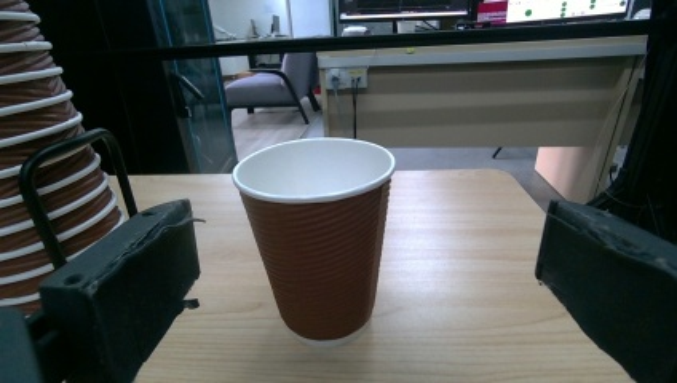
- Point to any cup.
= (313, 240)
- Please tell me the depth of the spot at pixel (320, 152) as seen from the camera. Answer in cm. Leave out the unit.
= 22.6
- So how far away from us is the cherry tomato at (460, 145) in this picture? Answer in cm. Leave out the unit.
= not found
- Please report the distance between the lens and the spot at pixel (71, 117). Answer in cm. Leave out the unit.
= 19.7
